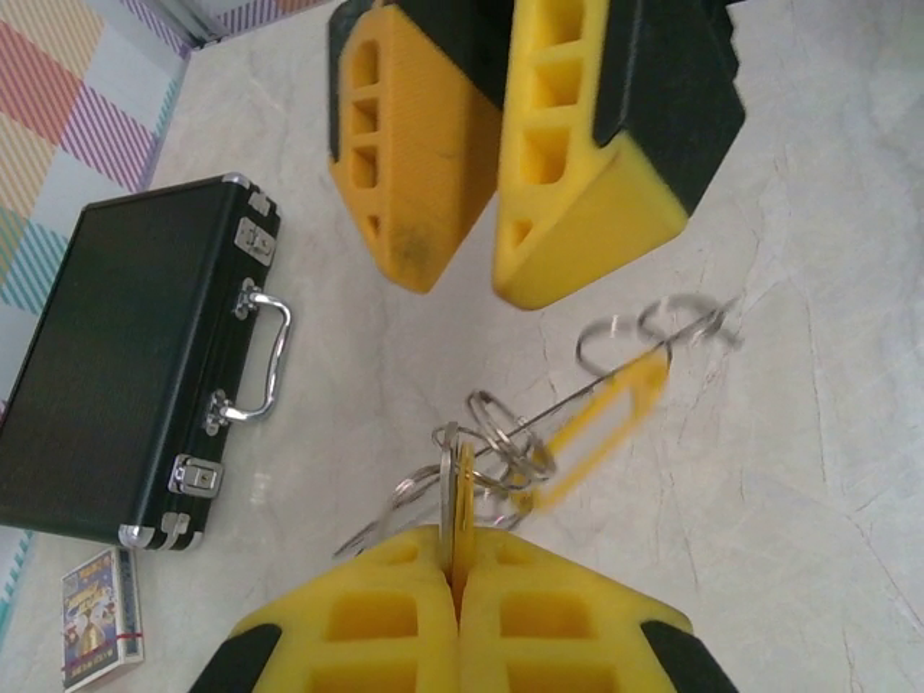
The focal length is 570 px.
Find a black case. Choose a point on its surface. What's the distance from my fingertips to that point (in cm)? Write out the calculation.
Where the fingertips would meet: pixel (458, 562), depth ≈ 9.3 cm
Black case: pixel (113, 432), depth ≈ 41.3 cm
Forward = object depth − fingertip depth = 41.3 − 9.3 = 32.0 cm
Right of the fingertips ≈ -25.1 cm
Down from the fingertips ≈ 2.7 cm
Straight-line distance = √(forward² + right² + down²) = √(32.0² + (-25.1)² + 2.7²) = 40.8 cm
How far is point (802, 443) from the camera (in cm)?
29.3
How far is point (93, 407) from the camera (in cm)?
43.1
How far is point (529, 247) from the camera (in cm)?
10.5
